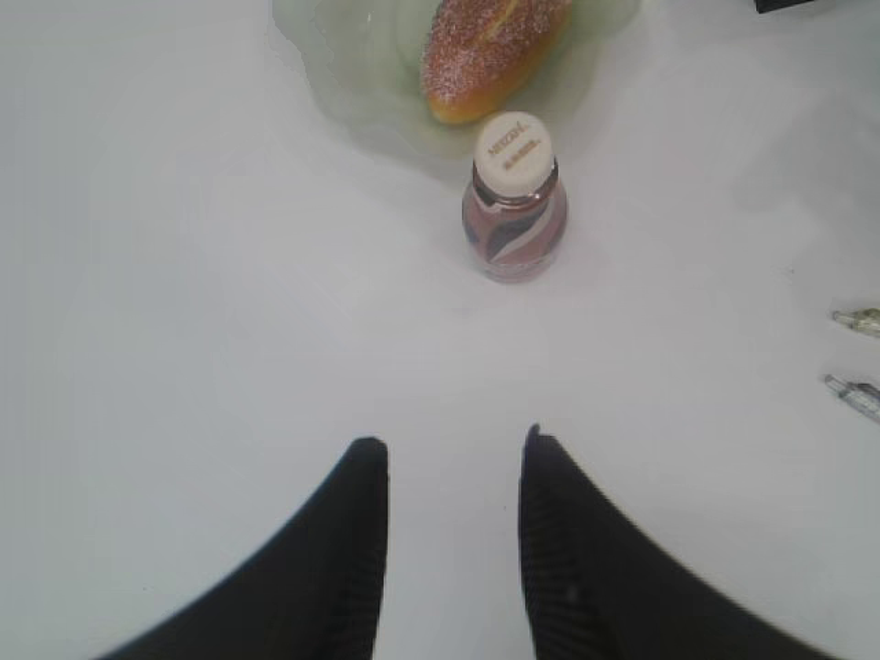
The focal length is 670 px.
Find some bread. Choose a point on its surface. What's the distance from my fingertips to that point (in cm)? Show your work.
Where the fingertips would meet: at (453, 485), depth ≈ 12.0 cm
Bread: at (487, 44), depth ≈ 38.6 cm
Ahead = object depth - fingertip depth = 38.6 - 12.0 = 26.6 cm
Right of the fingertips ≈ 2.4 cm
Down from the fingertips ≈ -18.1 cm
Distance = sqrt(ahead^2 + right^2 + down^2) = sqrt(26.6^2 + 2.4^2 + (-18.1)^2) = 32.3 cm
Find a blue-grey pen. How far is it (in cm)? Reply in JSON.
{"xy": [860, 395], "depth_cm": 39.6}
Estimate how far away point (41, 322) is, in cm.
46.2
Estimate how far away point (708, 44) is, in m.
0.43
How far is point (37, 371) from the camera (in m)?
0.46
